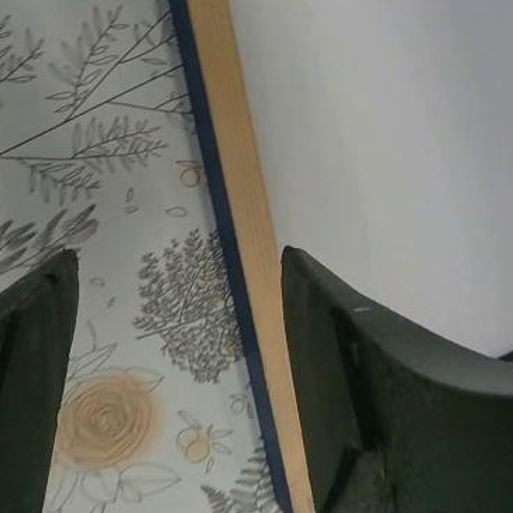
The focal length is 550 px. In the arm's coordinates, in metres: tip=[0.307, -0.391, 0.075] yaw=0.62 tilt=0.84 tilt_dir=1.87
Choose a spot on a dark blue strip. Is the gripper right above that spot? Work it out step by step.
Dark blue strip: pixel (229, 220)
Where the gripper would land: (124, 235)
Gap right in the picture ≈ 0.037 m
Gap up in the picture ≈ 0.005 m
Picture right, in the arm's axes = (cos(yaw), sin(yaw)) = (cos(0.62), sin(0.62)) = (0.814, 0.581)
Picture up, in the arm's axes = (-sin(yaw), cos(yaw)) = (-0.581, 0.814)
Move = gap right × picture right + gap up × picture up = 0.037 × (0.814, 0.581) + 0.005 × (-0.581, 0.814) = (0.027, 0.026) m
Target = tip + move = (0.307, -0.391) + (0.027, 0.026) = (0.334, -0.365) m
Distance to move = √(0.027² + 0.026²) = 0.037 m
Lined up (within 0.02 m)? 0.037 ≥ 0.02, so no
